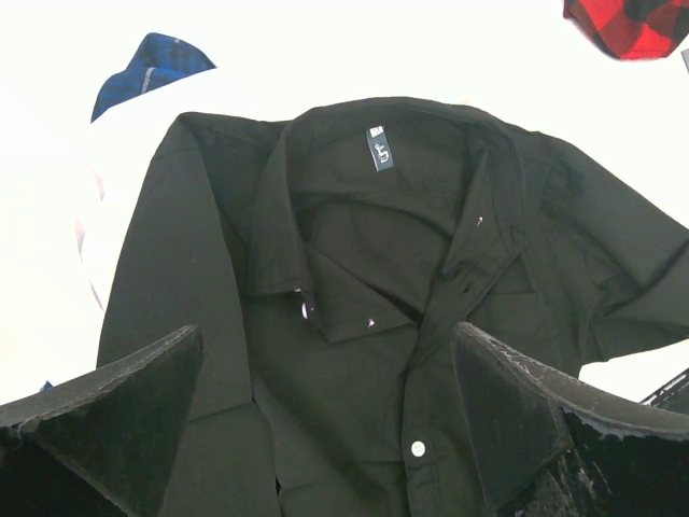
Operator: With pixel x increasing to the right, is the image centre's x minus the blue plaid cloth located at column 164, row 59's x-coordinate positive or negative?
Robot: Positive
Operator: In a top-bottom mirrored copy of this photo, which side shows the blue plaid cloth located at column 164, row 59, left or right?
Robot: Left
